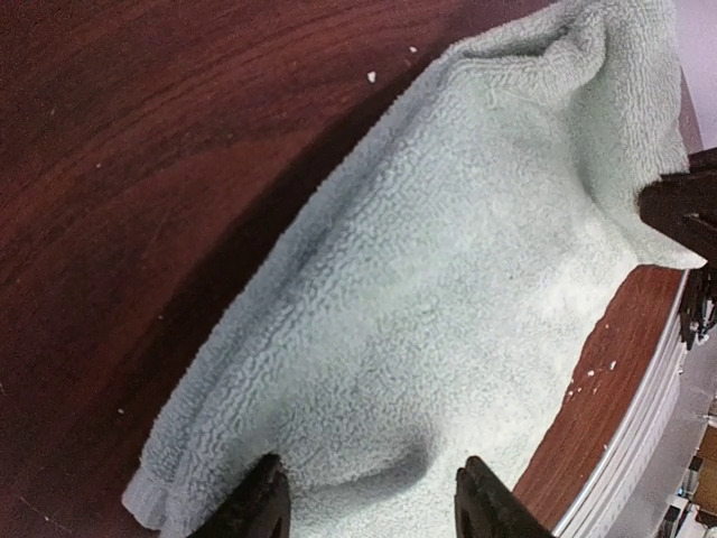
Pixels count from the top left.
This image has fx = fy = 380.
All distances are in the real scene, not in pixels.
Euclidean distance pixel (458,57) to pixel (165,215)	0.100 metres.
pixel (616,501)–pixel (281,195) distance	0.367 metres.
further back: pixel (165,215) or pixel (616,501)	Pixel (616,501).
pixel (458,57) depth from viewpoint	0.106 metres.
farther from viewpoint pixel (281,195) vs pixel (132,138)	Pixel (281,195).
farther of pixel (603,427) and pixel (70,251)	Pixel (603,427).
